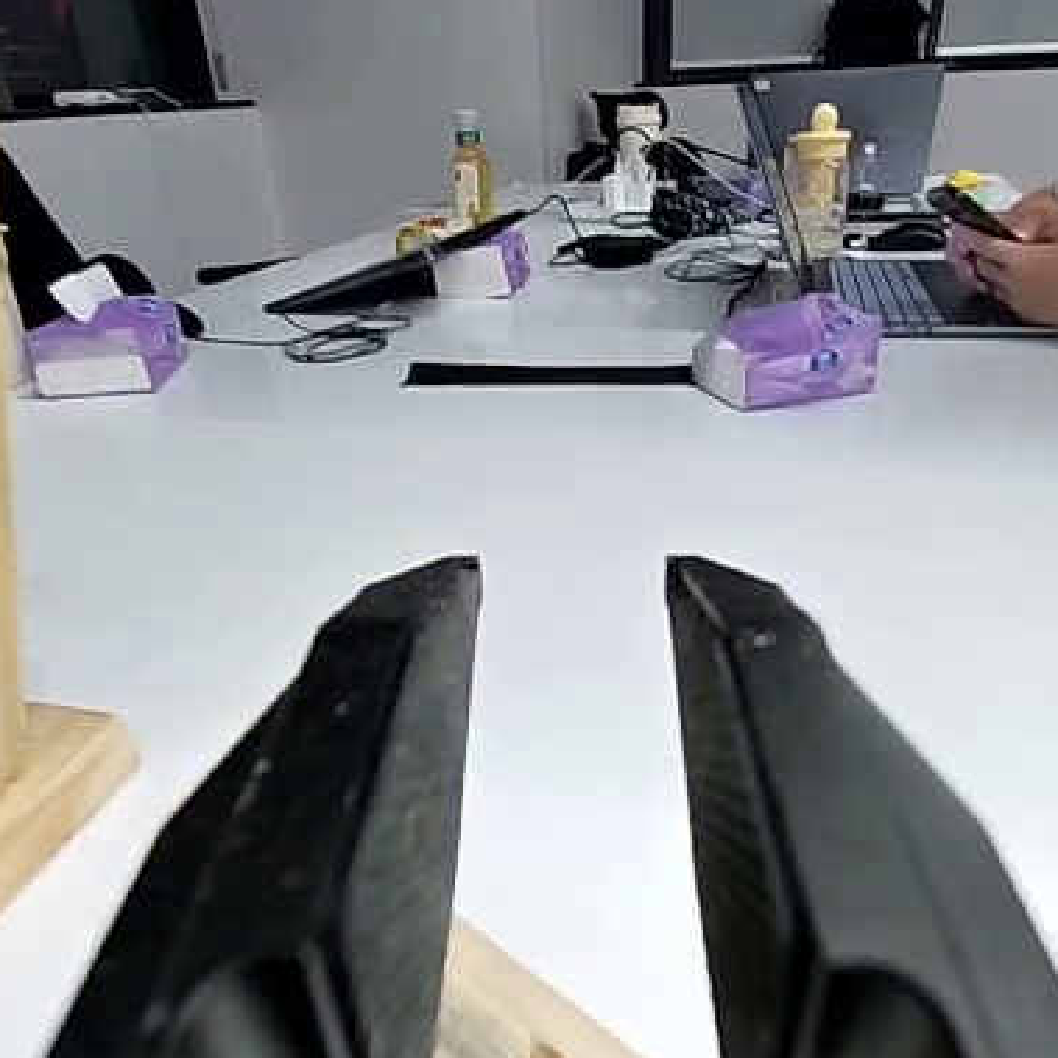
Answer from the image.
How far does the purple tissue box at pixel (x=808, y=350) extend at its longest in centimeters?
13.5
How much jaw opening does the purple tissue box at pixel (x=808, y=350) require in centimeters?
7.2
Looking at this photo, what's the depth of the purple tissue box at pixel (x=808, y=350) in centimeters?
61.4
